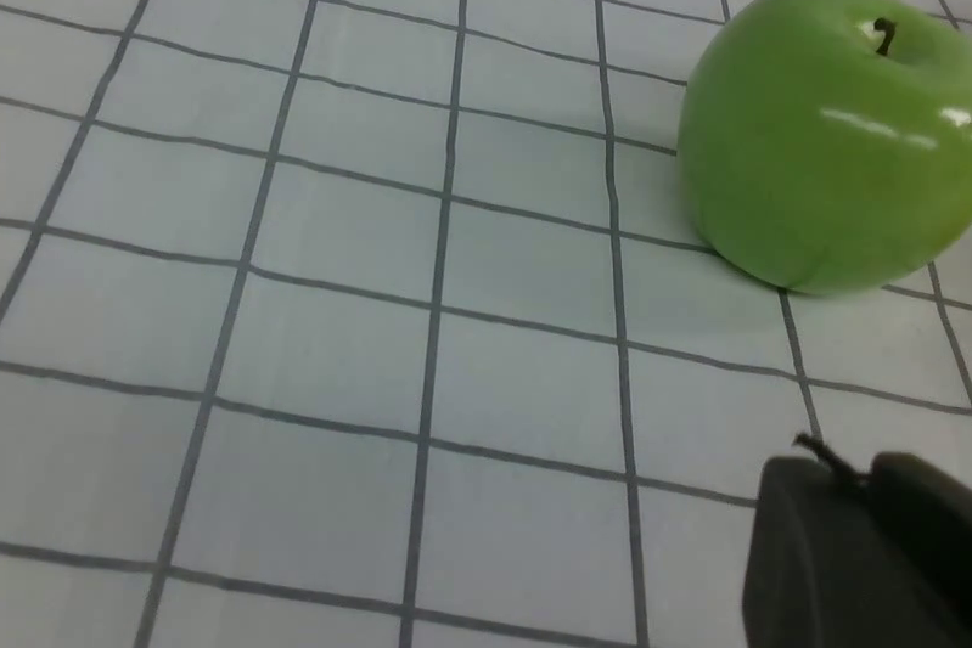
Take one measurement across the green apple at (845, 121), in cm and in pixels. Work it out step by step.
Physical span ≈ 7.8 cm
Endpoints: (766, 281), (905, 3)
Span in the image = √((905 − 766)² + (281 − 3)²) = 311 px
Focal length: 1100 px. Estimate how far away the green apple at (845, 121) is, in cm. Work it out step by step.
Distance from the camera = focal length × physical span ÷ span in the image = 1100 × 7.8 ÷ 311 = 27.6 cm
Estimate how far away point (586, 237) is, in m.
0.302
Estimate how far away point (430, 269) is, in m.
0.281
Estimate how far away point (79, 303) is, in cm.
25.1
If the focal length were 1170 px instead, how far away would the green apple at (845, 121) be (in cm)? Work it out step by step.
Distance from the camera = focal length × physical span ÷ span in the image = 1170 × 7.8 ÷ 311 = 29.3 cm
